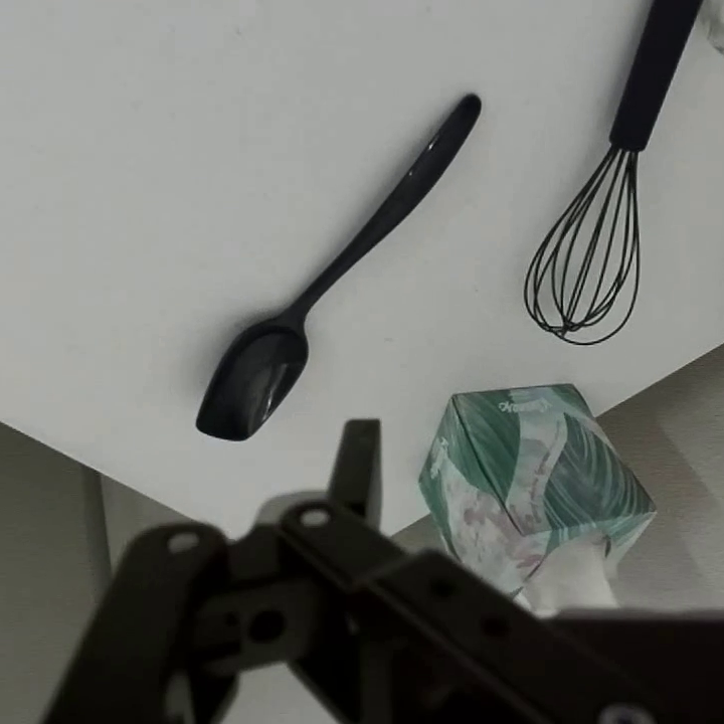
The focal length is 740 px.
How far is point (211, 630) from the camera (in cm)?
10.5
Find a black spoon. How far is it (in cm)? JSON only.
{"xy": [354, 251], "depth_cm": 41.2}
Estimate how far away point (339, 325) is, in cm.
46.4
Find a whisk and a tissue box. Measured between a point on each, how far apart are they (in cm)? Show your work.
Whisk: pixel (631, 131), depth ≈ 40.8 cm
Tissue box: pixel (544, 474), depth ≈ 52.3 cm
Offset in the image plane ≈ 21.0 cm
Depth offset = 52.3 - 40.8 = 11.5 cm
Straight-line distance = √(offset in the image plane² + depth offset²) = √(21.0² + 11.5²) = 23.9 cm
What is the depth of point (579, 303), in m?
0.533
